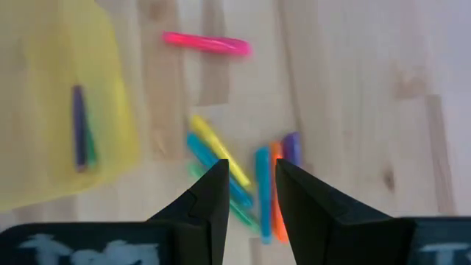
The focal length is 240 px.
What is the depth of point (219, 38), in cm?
22.1
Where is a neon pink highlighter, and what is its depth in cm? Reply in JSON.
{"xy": [207, 44], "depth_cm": 22.1}
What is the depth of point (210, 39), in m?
0.22
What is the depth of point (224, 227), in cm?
8.4
